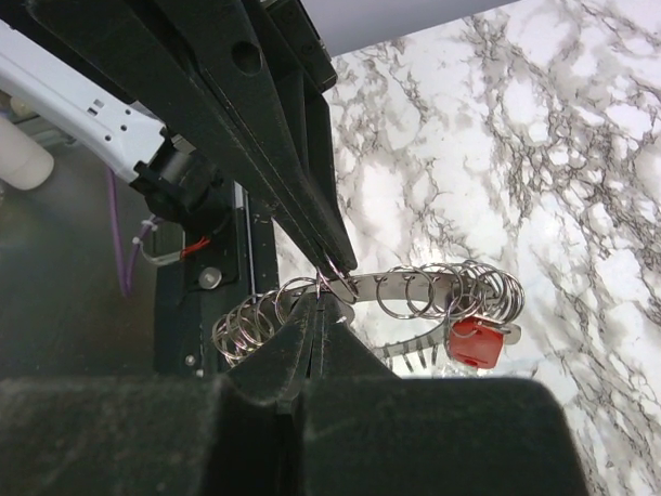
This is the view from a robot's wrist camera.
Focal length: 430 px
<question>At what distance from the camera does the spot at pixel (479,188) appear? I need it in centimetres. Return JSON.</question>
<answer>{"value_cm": 50.7}</answer>
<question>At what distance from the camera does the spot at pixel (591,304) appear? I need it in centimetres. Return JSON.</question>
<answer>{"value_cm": 41.9}</answer>
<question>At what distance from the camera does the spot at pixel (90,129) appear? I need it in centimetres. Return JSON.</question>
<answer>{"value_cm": 40.8}</answer>
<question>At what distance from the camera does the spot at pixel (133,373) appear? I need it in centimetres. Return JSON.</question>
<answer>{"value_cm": 50.3}</answer>
